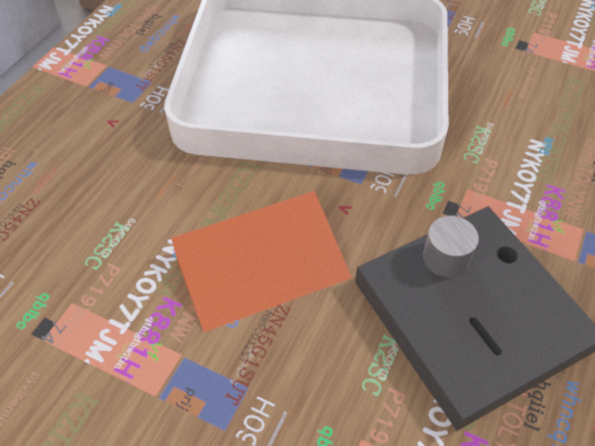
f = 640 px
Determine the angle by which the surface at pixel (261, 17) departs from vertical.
about 90 deg
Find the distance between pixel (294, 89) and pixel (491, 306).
about 32 centimetres
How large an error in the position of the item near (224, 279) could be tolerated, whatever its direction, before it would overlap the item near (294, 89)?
about 5 centimetres
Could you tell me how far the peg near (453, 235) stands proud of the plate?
about 3 centimetres
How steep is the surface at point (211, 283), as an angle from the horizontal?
about 17 deg
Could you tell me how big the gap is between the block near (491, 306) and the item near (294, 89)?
about 7 centimetres
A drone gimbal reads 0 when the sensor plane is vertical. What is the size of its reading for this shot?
about 54 deg
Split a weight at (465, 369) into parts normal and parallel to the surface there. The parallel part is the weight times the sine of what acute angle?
about 0 deg
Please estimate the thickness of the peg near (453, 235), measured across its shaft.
about 4 centimetres
